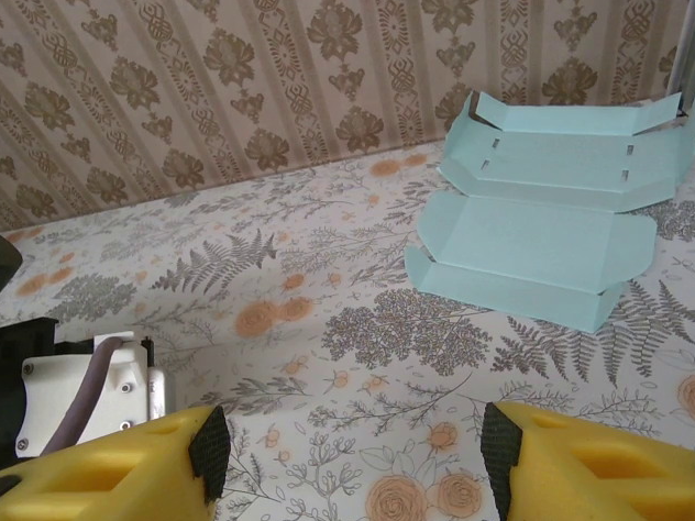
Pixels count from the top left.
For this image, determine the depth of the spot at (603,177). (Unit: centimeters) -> 44.6cm
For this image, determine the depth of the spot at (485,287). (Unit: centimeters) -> 38.1cm
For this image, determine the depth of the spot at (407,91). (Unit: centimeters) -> 57.4cm
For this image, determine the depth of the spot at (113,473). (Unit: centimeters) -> 7.1cm
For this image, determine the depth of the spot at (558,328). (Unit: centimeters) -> 33.7cm
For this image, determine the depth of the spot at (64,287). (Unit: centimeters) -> 55.4cm
